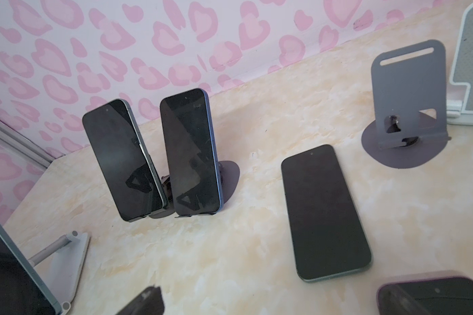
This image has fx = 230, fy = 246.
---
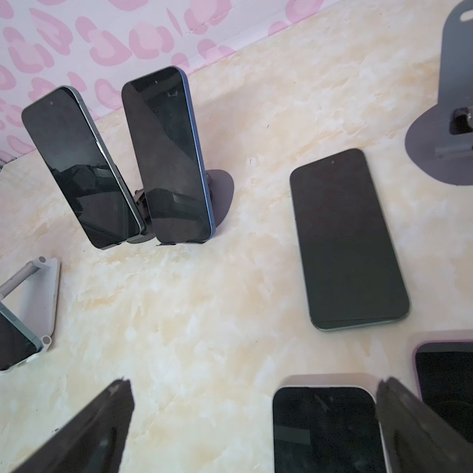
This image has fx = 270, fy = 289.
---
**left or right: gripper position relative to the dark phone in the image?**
left

